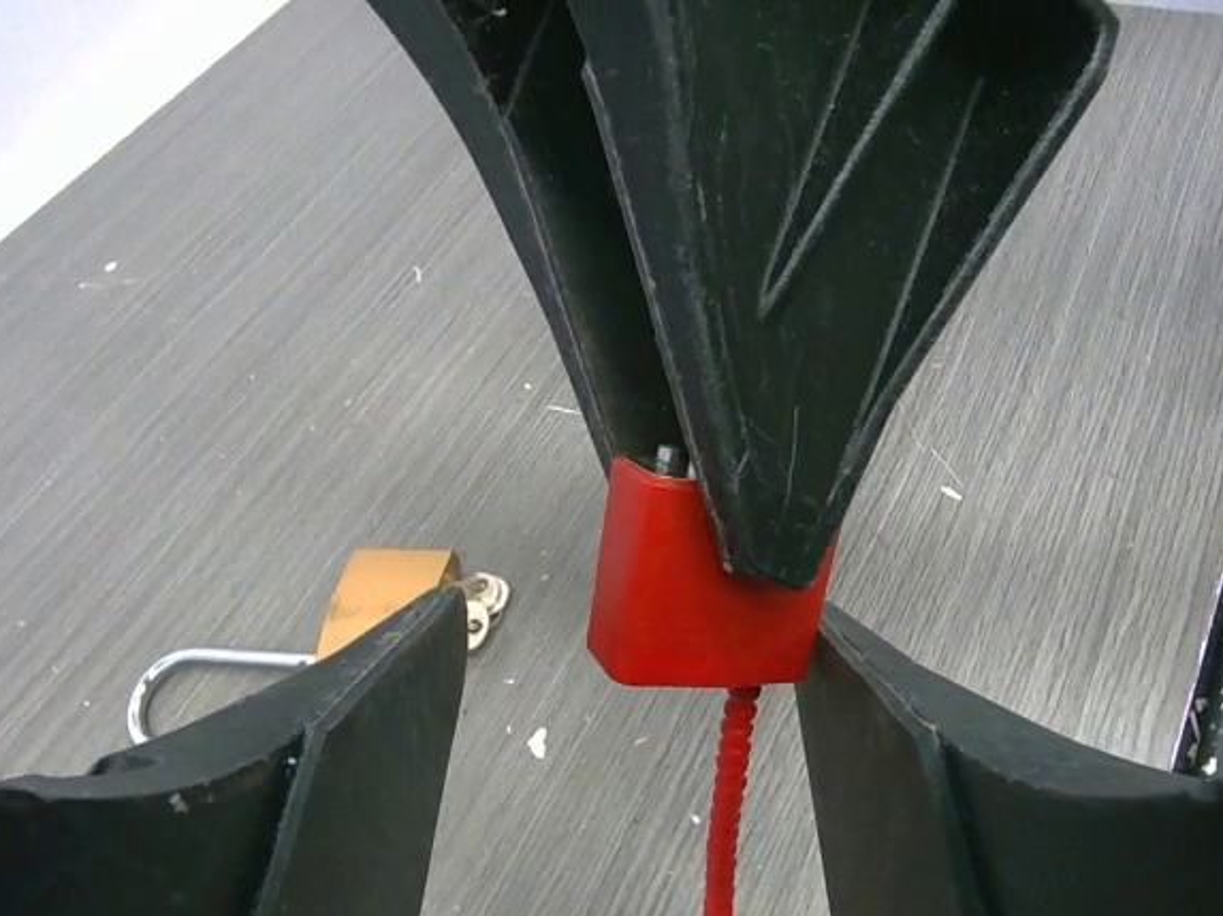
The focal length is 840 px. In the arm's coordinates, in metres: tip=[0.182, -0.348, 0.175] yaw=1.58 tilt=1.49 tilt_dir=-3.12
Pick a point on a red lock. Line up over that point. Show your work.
Red lock: pixel (677, 620)
Going straight down, the gripper lands at: (711, 835)
Error right in the image ~ 0.013 m (measured parallel to the ground, though from here the point appears left of the landing spot)
Error up in the image ~ -0.017 m (measured parallel to the ground, though from here the point appears above the landing spot)
Image right, in the arm's axes = (cos(yaw), sin(yaw)) = (cos(1.58), sin(1.58)) = (-0.009, 1.000)
Image up, in the arm's axes = (-sin(yaw), cos(yaw)) = (-1.000, -0.009)
Move = error right * image right + error up * image up = 0.013 * (-0.009, 1.000) + (-0.017) * (-1.000, -0.009) = (0.017, 0.013) m
New position = tip + move = (0.182, -0.348) + (0.017, 0.013) = (0.199, -0.335) m
Distance to move = sqrt(0.017**2 + 0.013**2) = 0.021 m
Lined up before the move (within 0.02 m)? 0.021 >= 0.02, so no
